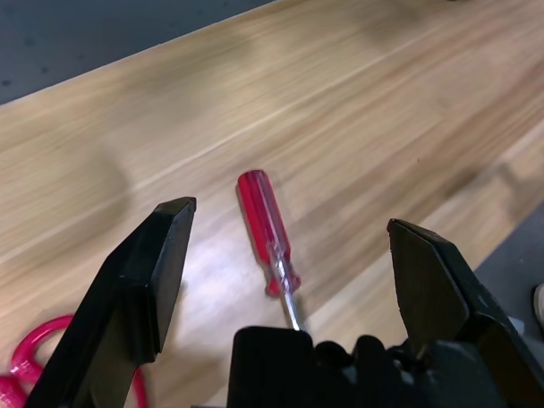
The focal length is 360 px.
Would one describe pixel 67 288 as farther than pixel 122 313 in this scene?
Yes

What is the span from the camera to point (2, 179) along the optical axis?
0.23 metres

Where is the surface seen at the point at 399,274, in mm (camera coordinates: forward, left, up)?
(114, -41, -23)

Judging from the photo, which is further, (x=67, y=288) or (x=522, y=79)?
(x=522, y=79)

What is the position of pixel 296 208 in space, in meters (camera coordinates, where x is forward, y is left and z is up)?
(0.247, -0.017, -0.003)

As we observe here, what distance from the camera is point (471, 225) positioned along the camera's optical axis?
257mm

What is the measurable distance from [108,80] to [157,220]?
8.43 inches

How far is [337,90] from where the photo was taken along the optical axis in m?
0.29

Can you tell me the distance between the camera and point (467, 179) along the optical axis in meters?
0.27

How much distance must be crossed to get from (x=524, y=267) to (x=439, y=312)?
102.8 centimetres

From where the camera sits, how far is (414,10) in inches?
12.91

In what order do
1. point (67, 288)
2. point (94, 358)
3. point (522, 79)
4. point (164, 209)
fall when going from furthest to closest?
point (522, 79)
point (67, 288)
point (164, 209)
point (94, 358)

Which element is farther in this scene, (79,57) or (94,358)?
(79,57)

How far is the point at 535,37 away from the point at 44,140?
0.43 m

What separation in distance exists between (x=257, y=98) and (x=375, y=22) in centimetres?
13.9

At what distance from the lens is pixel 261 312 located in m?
0.22

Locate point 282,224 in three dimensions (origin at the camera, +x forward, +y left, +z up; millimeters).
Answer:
(239, -7, -14)

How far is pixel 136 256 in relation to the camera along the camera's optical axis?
3.41 inches

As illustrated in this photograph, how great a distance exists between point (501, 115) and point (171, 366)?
315 millimetres

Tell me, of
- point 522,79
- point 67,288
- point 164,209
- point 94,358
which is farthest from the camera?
point 522,79

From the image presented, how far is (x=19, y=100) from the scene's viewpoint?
0.24 meters

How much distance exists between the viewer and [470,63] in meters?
0.31

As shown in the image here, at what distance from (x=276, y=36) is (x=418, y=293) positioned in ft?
0.86
